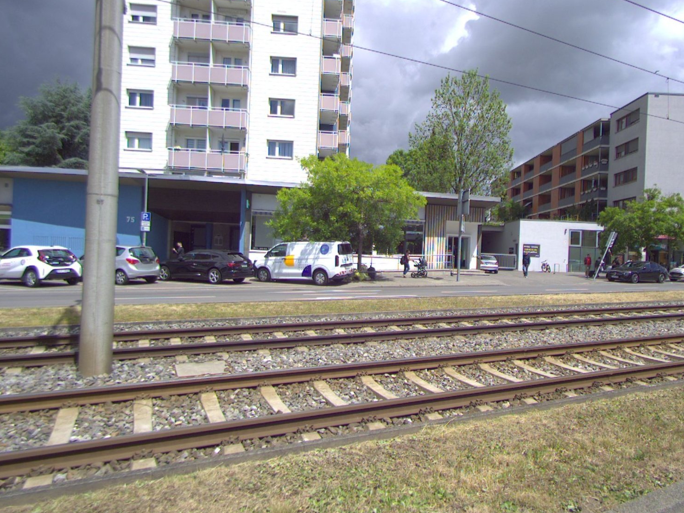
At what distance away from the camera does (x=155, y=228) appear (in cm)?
3010

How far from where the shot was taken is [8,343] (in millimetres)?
7532

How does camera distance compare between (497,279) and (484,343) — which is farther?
(497,279)

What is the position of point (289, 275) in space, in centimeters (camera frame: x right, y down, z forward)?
(-246, 87, 2158)

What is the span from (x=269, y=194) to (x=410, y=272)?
389 inches

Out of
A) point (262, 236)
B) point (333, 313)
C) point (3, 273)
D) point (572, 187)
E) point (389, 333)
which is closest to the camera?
point (389, 333)

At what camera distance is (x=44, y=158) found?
50.5m

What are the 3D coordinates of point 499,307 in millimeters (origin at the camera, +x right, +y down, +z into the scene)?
(4404, 1358, 12504)

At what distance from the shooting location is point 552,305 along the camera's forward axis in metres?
13.3

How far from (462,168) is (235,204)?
2788cm

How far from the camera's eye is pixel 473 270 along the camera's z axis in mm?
28686

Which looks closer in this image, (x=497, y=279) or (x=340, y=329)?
(x=340, y=329)

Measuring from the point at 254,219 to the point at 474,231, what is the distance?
1551cm

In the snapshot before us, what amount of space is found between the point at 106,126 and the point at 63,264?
14.9m

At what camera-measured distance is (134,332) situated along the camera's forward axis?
8.33 m

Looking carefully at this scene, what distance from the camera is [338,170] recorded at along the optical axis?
774 inches

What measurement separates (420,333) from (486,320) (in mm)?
2940

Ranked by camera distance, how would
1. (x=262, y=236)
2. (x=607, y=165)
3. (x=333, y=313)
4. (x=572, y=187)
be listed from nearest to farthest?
(x=333, y=313) → (x=262, y=236) → (x=607, y=165) → (x=572, y=187)

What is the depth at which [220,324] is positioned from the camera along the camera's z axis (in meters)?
8.81

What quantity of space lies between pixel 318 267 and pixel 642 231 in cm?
2653

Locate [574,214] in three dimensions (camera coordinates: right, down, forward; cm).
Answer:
(2678, -461, 5115)

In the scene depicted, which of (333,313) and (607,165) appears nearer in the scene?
(333,313)

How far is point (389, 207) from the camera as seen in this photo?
2588 cm
